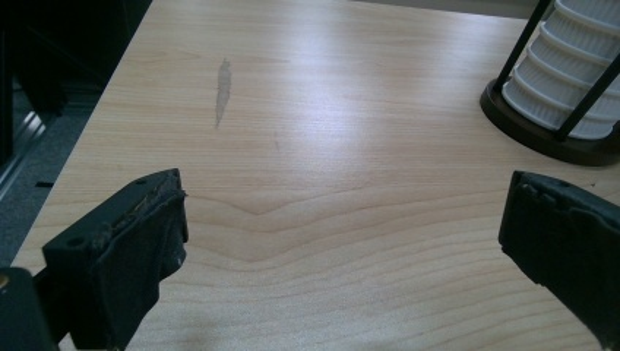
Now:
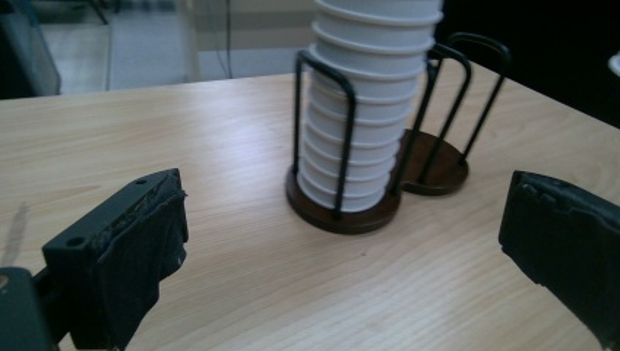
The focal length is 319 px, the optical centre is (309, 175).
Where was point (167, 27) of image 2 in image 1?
out of view
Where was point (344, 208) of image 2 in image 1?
[574, 132]
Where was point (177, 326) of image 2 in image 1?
[396, 194]
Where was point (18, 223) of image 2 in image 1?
[221, 72]
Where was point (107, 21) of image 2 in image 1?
out of view
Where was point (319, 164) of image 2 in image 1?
[562, 68]
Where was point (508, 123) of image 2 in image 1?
out of view
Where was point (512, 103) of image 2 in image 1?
out of view
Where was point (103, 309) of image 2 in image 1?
on the gripper
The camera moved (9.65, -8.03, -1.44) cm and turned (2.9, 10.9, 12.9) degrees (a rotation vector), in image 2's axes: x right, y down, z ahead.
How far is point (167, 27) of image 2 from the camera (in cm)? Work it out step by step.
In image 1: out of view, so can't triangulate
Depth by eye ≈ 271.3 cm
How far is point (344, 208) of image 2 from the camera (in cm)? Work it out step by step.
In image 1: (574, 132)
Lens distortion: small
Corrected for the turn = (574, 132) rotated by (-2.9, -10.9, -12.9) degrees = (471, 108)
Disparity in x = 471 - 344 = 127 px
Pixels from centre = 471 - 309 = 162 px
Depth = (focal length * move right - pixels from centre * move ahead) / disparity = (319 * 9.65 - 162 * (-1.44)) / 127 = (3078.35 - (-233.28)) / 127 = 3311.63 / 127 = 26.1 cm
